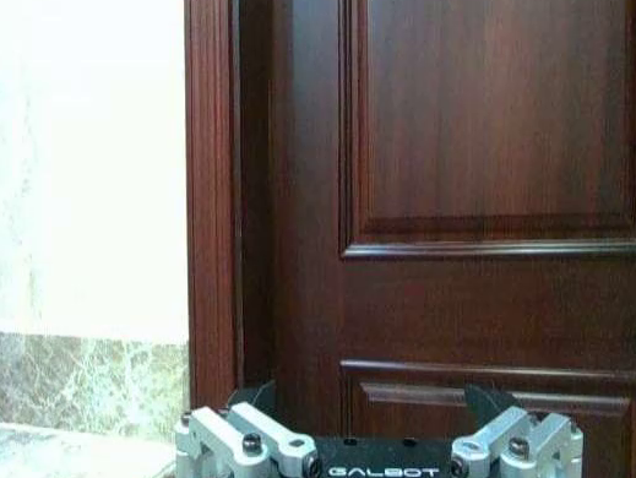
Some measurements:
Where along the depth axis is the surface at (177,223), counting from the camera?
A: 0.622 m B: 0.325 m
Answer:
A
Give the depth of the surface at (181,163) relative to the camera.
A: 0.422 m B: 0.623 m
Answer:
B
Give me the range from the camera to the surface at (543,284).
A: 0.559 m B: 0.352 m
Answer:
A
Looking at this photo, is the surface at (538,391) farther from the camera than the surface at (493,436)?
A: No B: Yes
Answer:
B
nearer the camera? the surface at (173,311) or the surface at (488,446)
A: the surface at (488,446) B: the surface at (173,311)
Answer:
A
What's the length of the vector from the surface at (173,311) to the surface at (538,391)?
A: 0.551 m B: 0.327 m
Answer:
A
